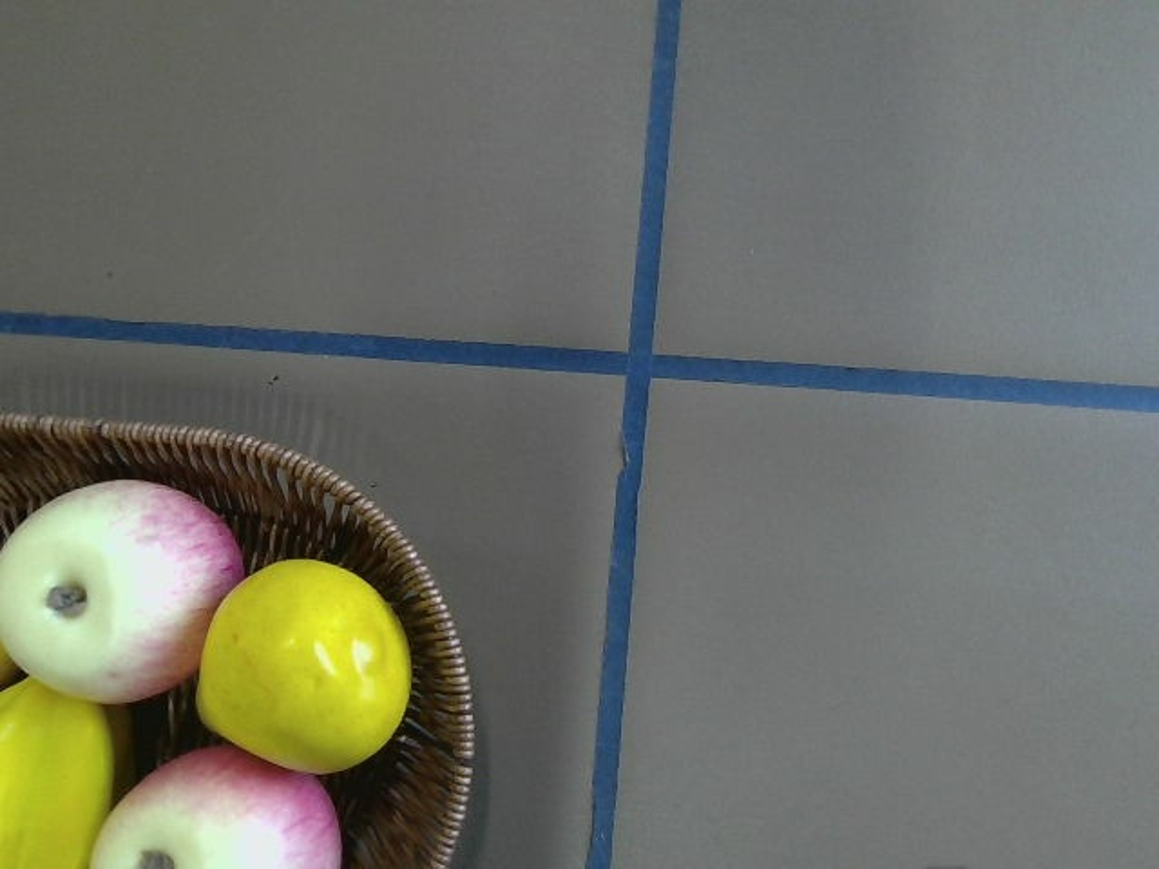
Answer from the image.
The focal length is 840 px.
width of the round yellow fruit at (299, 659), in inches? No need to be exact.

The round yellow fruit at (299, 659): about 3 inches.

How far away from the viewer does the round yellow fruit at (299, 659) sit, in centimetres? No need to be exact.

It's about 27 centimetres away.

